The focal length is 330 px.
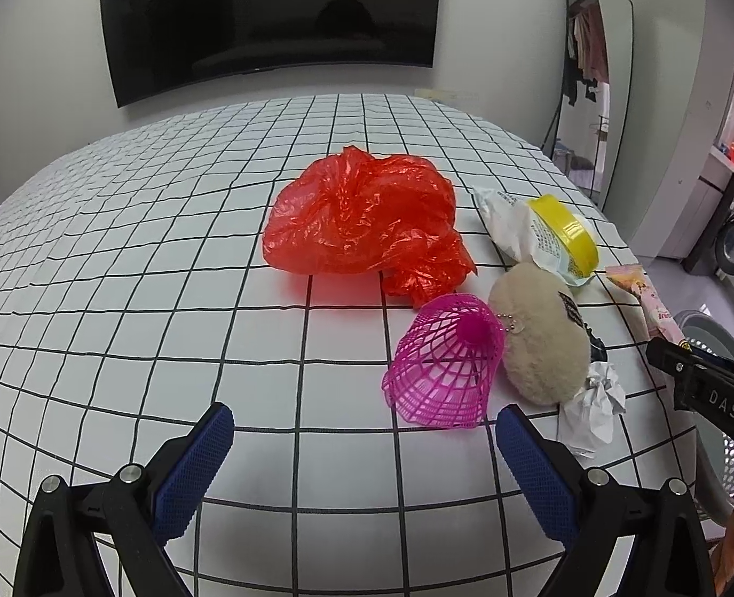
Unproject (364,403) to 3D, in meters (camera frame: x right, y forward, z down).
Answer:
(-0.001, 0.156, 0.052)

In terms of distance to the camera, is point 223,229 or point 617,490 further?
point 223,229

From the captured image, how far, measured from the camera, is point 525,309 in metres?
0.137

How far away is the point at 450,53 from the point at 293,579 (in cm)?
153.6

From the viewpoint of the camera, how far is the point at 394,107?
0.507 m

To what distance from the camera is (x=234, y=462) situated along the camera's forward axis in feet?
0.429

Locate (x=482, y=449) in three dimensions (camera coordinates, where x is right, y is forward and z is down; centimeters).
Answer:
(5.6, 13.9, 7.3)

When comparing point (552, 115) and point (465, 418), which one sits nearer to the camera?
point (465, 418)

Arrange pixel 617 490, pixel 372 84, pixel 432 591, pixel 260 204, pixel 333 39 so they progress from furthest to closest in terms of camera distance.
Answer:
pixel 372 84 → pixel 333 39 → pixel 260 204 → pixel 432 591 → pixel 617 490

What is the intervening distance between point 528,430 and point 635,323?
0.640ft

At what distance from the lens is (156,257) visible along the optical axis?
0.228 meters

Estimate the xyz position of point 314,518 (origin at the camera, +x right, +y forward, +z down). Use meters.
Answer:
(-0.023, 0.116, 0.094)

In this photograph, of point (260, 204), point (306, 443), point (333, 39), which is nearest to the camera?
point (306, 443)

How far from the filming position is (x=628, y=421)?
0.142 m

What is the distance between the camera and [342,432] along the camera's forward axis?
145 millimetres

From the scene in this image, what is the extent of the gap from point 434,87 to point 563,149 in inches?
25.67

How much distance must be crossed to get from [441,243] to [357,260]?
0.177 ft

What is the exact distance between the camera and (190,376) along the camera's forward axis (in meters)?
0.160

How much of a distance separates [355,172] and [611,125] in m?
1.683

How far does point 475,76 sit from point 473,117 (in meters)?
0.945

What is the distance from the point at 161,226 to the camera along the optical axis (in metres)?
0.257

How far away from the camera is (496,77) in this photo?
111.4cm

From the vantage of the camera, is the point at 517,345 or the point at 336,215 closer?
the point at 517,345
